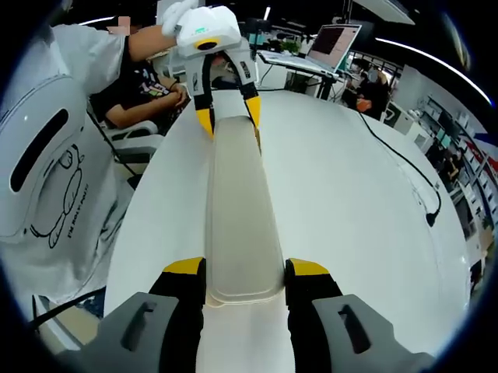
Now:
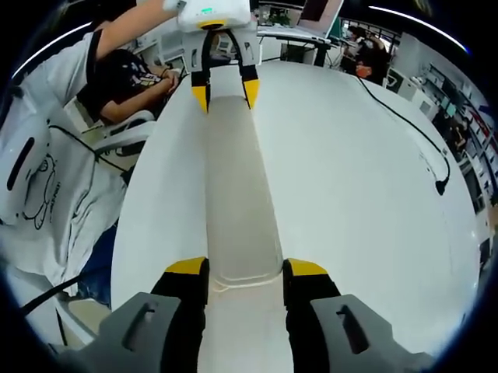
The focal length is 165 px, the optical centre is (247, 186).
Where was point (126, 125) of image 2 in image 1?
[128, 132]
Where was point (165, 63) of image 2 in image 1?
[173, 75]
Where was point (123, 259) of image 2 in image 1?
[120, 264]
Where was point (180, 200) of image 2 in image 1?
[185, 214]
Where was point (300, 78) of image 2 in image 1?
[303, 108]
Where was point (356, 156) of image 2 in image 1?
[350, 187]
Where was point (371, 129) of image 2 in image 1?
[366, 162]
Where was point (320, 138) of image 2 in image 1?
[318, 169]
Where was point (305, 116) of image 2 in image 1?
[306, 147]
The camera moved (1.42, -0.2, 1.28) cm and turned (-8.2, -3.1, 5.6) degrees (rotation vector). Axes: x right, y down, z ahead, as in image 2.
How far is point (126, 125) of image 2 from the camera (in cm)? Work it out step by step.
Match in image 1: (128, 132)
Lens distortion: too large to triangulate
Estimated depth ≈ 46.9 cm
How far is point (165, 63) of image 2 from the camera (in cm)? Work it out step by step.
Match in image 1: (173, 75)
Lens distortion: too large to triangulate
Estimated depth ≈ 176.9 cm
